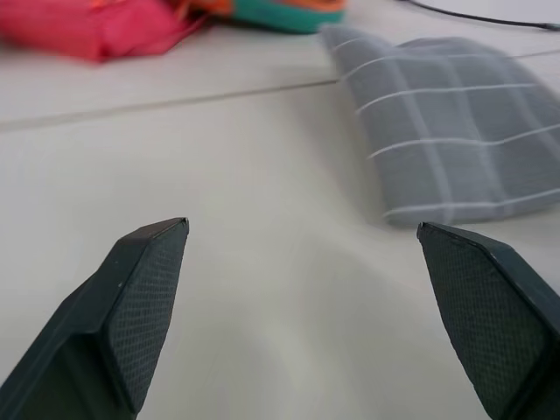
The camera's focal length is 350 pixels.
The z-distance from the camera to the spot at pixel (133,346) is 65 millimetres.
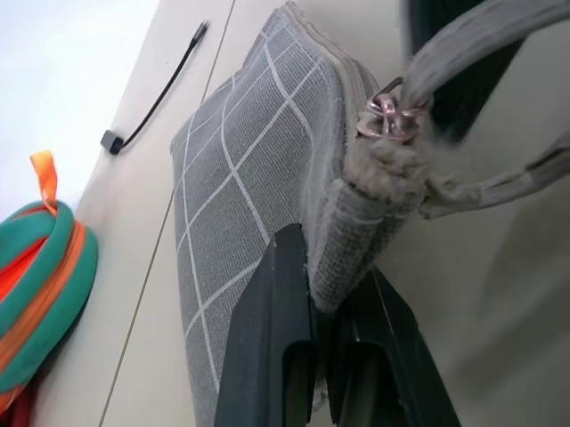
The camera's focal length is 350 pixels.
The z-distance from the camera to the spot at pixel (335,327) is 63 millimetres.
